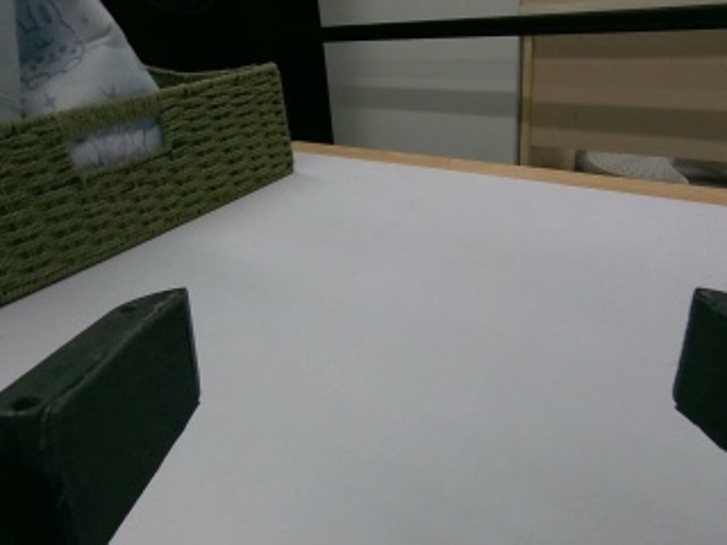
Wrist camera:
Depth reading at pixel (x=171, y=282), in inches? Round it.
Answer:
about 15 inches
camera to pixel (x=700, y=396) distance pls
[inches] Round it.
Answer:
about 3 inches
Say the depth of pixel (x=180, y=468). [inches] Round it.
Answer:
about 9 inches
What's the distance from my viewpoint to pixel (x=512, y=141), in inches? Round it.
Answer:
about 61 inches
